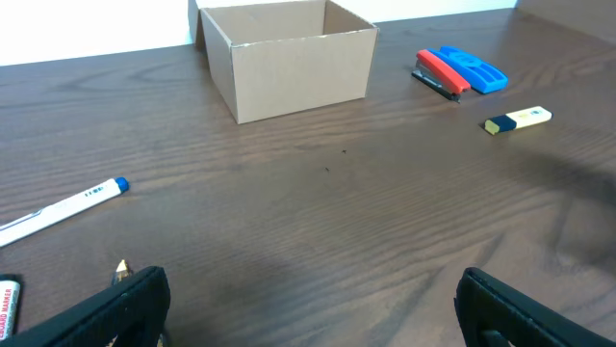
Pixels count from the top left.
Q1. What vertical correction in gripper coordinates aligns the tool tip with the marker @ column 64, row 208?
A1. Down 7 centimetres

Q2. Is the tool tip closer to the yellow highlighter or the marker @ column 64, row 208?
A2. The marker

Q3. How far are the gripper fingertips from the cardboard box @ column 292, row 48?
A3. Roughly 31 centimetres

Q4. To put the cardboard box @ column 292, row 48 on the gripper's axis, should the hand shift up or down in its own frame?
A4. Up

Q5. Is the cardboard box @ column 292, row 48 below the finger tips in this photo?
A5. No

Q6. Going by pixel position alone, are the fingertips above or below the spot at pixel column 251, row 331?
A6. Above

